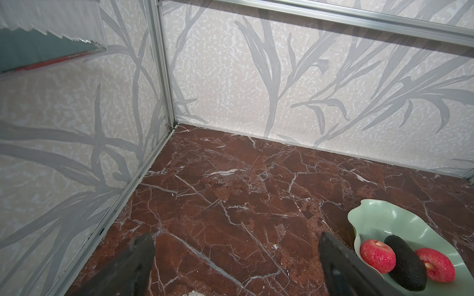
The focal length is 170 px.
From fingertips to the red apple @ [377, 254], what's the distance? 41.5 cm
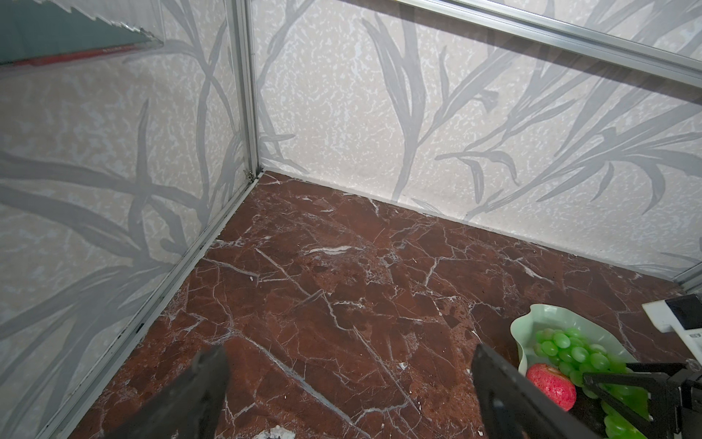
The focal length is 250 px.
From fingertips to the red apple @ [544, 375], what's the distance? 41.5 cm
